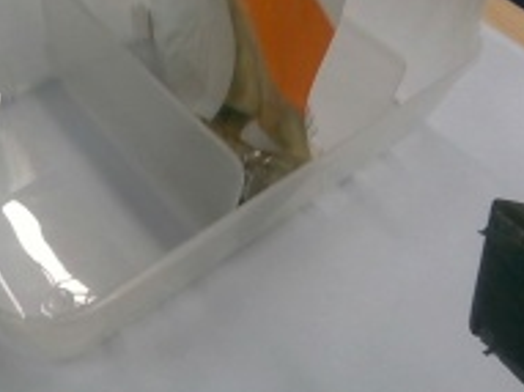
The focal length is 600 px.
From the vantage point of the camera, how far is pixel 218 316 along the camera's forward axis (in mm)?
223

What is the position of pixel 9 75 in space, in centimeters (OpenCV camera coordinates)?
(-11.5, -5.5, 25.6)

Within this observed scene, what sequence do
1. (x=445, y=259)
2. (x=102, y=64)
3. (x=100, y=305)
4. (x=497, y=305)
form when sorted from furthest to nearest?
(x=445, y=259) → (x=102, y=64) → (x=100, y=305) → (x=497, y=305)

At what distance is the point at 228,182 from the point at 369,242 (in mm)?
85

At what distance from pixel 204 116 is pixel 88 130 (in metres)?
0.065

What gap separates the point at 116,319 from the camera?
0.629 feet

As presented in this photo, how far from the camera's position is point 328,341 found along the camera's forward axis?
0.744 feet

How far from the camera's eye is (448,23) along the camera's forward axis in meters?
0.273

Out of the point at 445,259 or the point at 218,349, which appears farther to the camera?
the point at 445,259

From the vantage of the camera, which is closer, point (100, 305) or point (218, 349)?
point (100, 305)

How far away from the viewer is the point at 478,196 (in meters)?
0.280

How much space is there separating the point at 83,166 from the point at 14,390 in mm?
98

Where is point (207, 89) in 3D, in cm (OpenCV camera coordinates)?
(-2.1, -4.0, 22.1)

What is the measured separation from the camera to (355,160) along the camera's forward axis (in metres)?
0.252

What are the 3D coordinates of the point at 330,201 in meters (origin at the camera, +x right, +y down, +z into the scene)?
(0.028, 0.002, 0.263)

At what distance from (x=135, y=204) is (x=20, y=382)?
0.275ft

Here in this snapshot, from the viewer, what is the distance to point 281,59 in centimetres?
16.4

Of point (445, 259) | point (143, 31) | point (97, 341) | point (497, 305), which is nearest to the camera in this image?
point (497, 305)

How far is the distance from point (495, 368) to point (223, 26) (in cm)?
15.8

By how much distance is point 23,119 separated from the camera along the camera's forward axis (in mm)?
256

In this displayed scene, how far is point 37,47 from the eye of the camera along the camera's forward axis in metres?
0.258

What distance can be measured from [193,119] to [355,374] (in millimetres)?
109

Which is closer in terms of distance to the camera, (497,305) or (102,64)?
(497,305)
